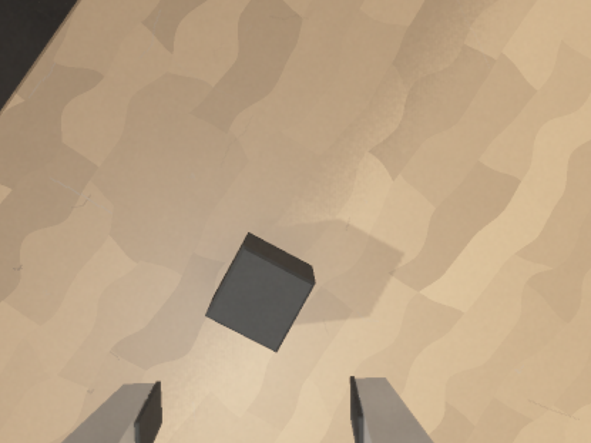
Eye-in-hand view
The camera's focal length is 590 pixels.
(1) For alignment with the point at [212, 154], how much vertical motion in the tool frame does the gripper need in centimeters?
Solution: 4.9 up
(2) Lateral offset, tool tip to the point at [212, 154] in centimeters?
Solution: 2.8 to the left
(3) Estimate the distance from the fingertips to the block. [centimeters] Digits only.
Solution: 10.6
